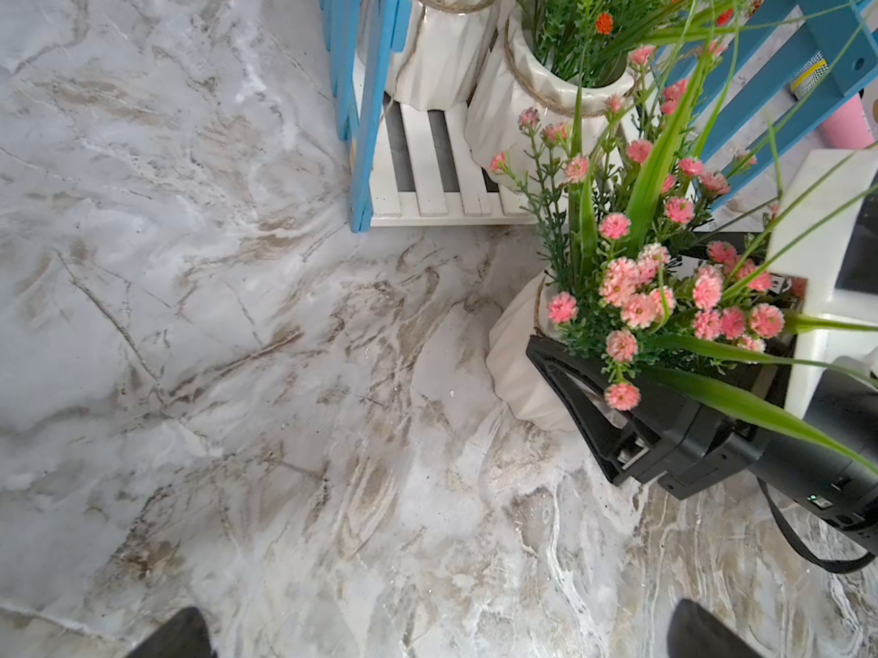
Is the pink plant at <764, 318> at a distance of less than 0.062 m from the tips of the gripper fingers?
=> No.
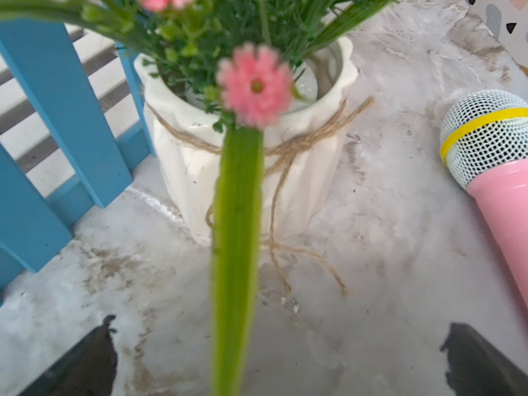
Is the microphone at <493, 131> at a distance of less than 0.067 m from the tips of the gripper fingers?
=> No.
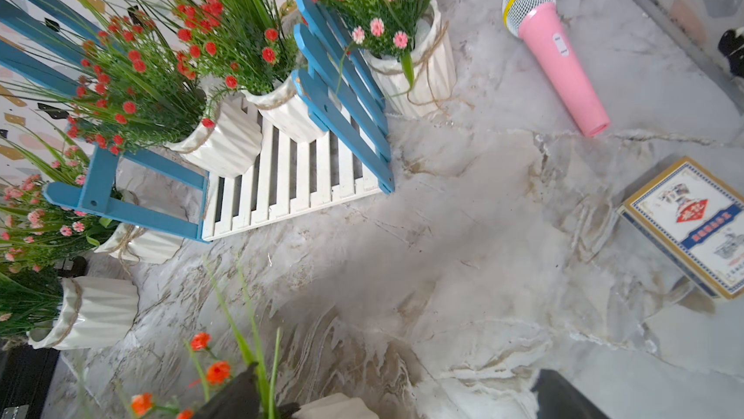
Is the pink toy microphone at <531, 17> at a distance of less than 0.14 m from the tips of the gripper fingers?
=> No.
